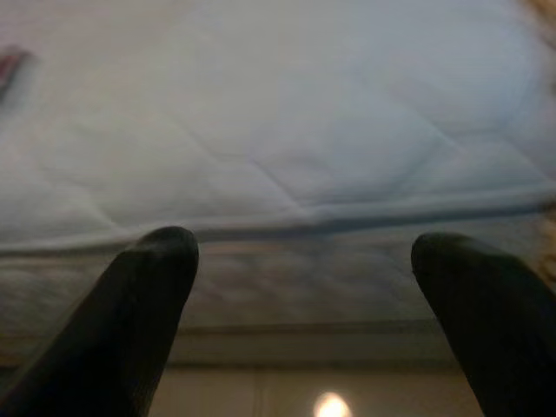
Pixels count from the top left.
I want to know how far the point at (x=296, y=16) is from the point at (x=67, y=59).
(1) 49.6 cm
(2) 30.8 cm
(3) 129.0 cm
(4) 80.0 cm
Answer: (2)
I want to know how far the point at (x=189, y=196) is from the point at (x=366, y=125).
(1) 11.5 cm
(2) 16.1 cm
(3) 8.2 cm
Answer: (2)
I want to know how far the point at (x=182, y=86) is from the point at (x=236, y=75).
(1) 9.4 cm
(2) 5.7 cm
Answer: (2)
